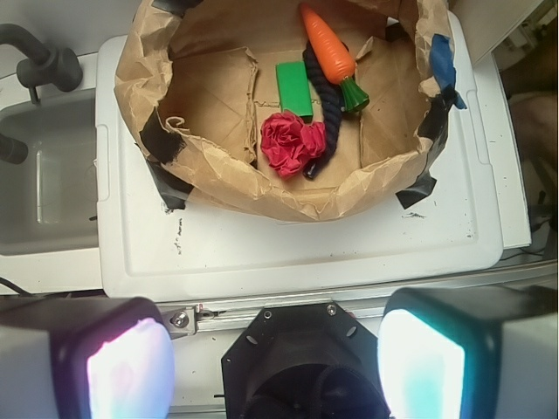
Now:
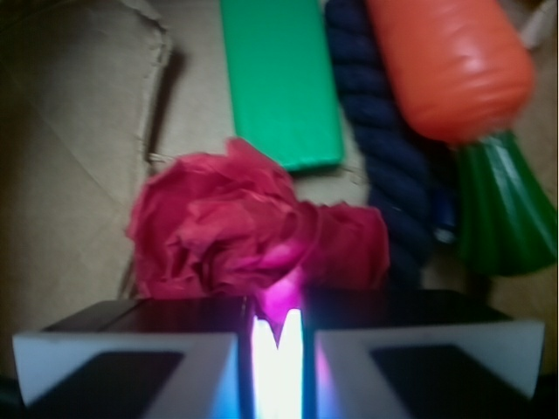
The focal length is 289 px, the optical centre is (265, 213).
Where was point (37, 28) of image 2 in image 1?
[202, 61]
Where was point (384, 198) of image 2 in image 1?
[326, 102]
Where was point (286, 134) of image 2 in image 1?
[296, 87]
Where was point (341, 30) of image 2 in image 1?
[308, 59]
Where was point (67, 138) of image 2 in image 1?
[221, 97]
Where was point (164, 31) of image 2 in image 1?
[256, 62]
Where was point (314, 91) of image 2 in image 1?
[303, 76]
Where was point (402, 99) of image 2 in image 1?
[325, 74]
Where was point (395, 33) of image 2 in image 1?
[321, 58]
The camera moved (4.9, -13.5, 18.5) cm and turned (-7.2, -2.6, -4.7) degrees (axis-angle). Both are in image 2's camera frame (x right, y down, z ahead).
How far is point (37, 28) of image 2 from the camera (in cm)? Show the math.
In image 1: (202, 61)
Lens distortion: too large to triangulate
Depth by eye: about 9.9 cm
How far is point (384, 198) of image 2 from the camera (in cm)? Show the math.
In image 1: (326, 102)
Lens distortion: small
Corrected for the turn = (326, 102) rotated by (7.2, 2.6, 4.7) degrees = (355, 63)
Disparity in y = 63 - 198 = -135 px
Pixels from centre = 63 - 213 = -150 px
Depth = (focal length * move down - pixels from centre * move ahead) / disparity = (289 * (-13.5) - (-150) * 18.5) / (-135) = (-3901.5 - (-2775)) / (-135) = -1126.5 / (-135) = 8.3 cm
